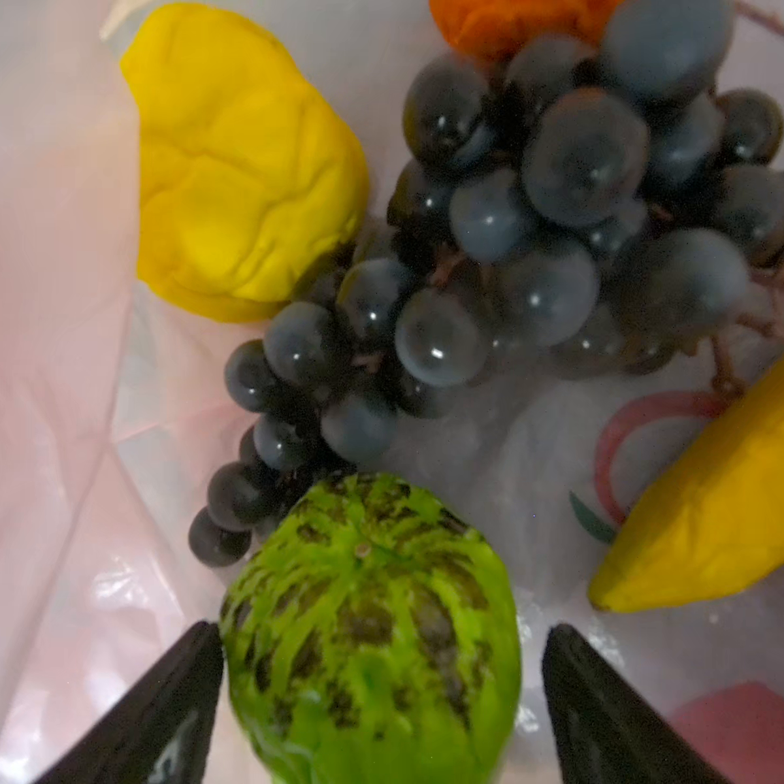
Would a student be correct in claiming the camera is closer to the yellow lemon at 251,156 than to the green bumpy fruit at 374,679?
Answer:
no
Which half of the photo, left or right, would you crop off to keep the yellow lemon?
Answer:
right
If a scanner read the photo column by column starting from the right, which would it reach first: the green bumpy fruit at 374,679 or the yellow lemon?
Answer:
the green bumpy fruit
